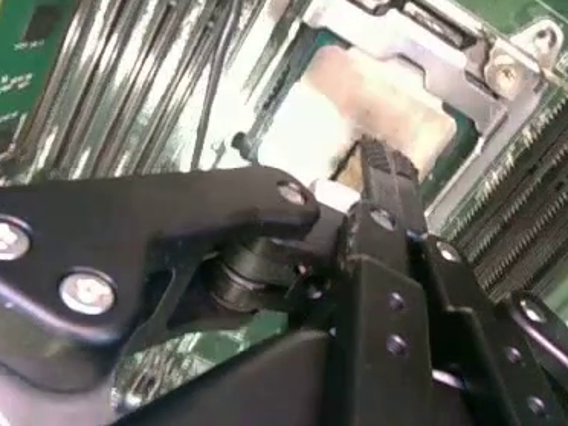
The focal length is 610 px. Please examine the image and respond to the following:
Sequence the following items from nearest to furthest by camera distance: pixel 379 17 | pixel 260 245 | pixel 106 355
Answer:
1. pixel 106 355
2. pixel 260 245
3. pixel 379 17

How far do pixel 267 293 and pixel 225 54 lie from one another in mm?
75

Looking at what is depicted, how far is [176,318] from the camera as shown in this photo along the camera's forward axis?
102 millimetres

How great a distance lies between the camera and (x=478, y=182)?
17.1 cm

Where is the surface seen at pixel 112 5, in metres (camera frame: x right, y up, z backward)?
(-0.042, 0.052, -0.154)

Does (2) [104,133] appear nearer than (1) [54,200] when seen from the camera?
No

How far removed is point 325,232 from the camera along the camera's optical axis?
118mm

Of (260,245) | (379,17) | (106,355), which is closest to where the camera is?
(106,355)

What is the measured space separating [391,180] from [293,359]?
0.241ft

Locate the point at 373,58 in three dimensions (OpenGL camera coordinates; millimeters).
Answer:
(23, 39, -151)

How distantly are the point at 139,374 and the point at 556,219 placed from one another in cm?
14.3

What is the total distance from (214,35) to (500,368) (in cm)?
11.0

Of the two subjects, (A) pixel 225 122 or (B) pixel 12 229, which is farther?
(A) pixel 225 122

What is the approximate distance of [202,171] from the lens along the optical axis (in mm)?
105

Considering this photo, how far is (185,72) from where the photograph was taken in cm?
16.2

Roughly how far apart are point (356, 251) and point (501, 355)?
0.097ft

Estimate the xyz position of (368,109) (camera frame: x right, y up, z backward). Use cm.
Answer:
(2.2, 2.7, -15.7)

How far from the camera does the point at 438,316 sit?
105 millimetres

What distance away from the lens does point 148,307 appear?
9.4 centimetres

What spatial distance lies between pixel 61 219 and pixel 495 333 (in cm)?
6.7

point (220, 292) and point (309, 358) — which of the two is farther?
point (220, 292)

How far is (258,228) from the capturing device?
0.335ft

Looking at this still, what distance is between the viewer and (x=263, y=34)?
155 millimetres
